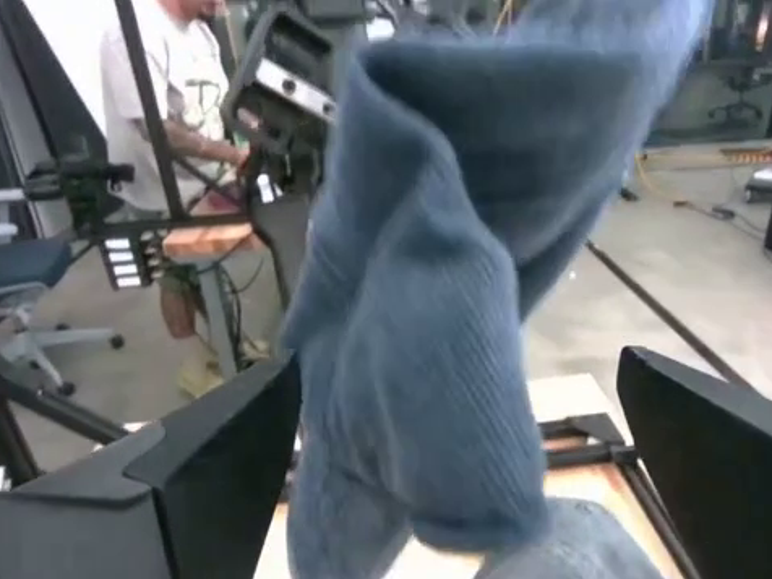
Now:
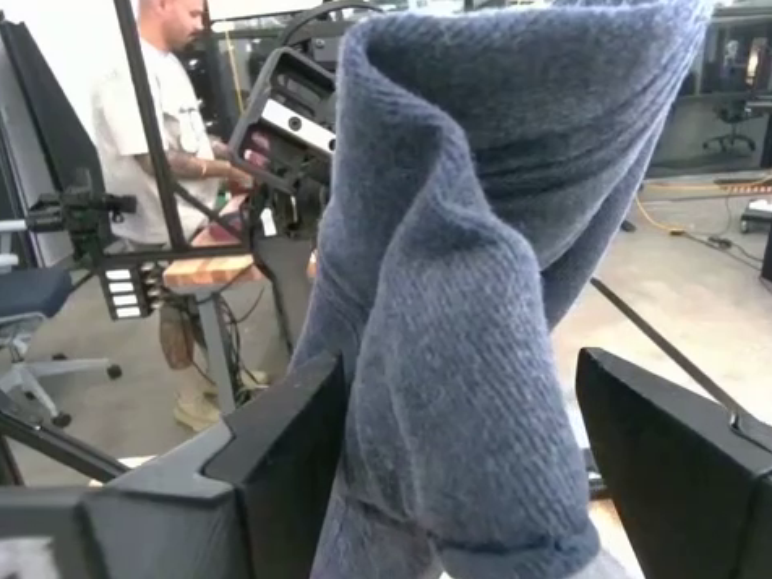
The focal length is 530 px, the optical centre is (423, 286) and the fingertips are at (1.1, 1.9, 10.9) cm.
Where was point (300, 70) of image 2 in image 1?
[295, 30]
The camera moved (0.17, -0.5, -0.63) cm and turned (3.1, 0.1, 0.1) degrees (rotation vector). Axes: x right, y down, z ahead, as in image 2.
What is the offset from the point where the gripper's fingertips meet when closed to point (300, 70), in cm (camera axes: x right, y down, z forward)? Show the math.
Match in image 1: (295, 30)
Lens distortion: small
With the camera's turn undone = (295, 30) rotated by (-3.1, -0.1, -0.1) degrees = (297, 65)
Shift in y = 65 - 70 = -5 px, too small to triangulate
Depth ≈ 24.4 cm
Right of the camera = (x - centre x) * depth / focal length = (300 - 423) * 24.4 / 530 = -5.7 cm
Down from the camera = (y - centre y) * depth / focal length = (70 - 286) * 24.4 / 530 = -9.9 cm
Offset = (right, down, depth) - fingertips = (-5.7, -9.9, 24.4) - (1.1, 1.9, 10.9) = (-6.8, -11.8, 13.5) cm
Between the fingers? no
